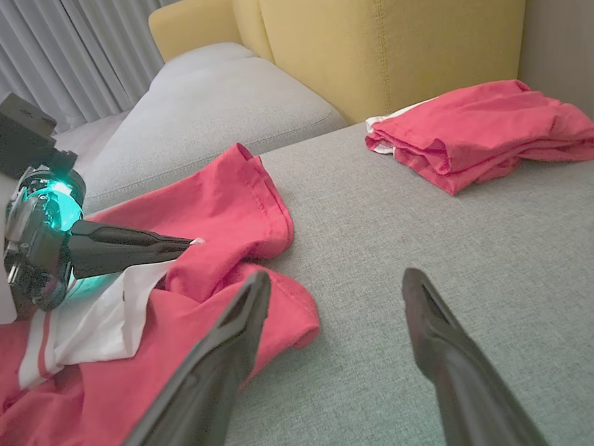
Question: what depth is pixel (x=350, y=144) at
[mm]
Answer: Roughly 399 mm from the viewpoint.

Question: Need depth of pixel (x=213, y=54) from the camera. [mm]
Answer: 1964 mm, roughly.

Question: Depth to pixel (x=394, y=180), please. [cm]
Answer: 29.9 cm.

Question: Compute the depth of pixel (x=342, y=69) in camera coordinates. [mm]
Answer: About 709 mm from the camera.

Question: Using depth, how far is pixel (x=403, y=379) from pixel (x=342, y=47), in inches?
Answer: roughly 26.4 in

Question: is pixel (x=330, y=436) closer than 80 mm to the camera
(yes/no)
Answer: no

